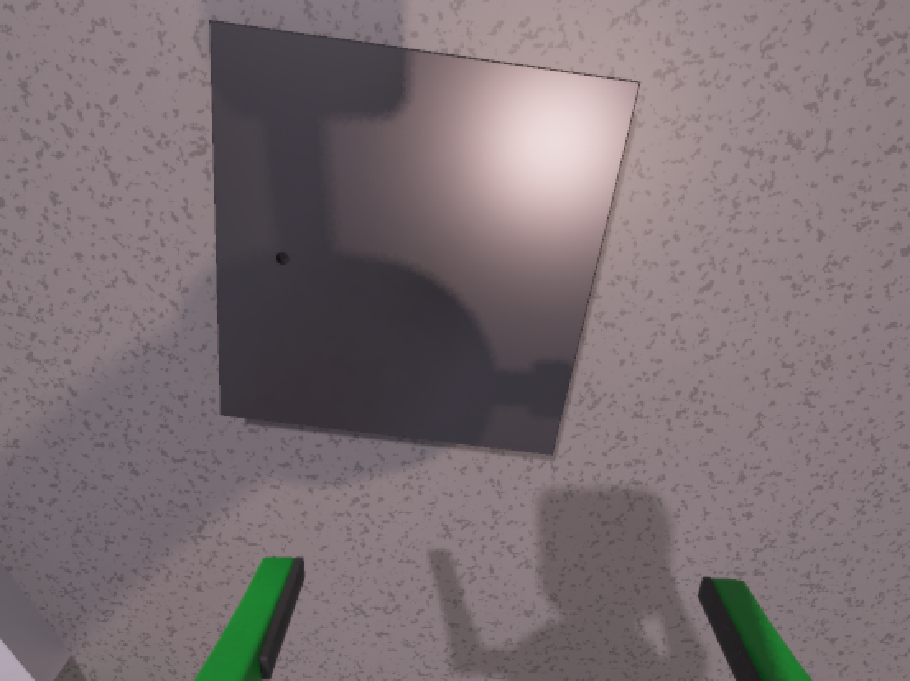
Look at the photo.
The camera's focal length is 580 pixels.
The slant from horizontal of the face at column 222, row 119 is 0°.
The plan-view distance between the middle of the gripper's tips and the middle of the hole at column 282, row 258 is 0.07 metres.
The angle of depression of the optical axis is 68°.
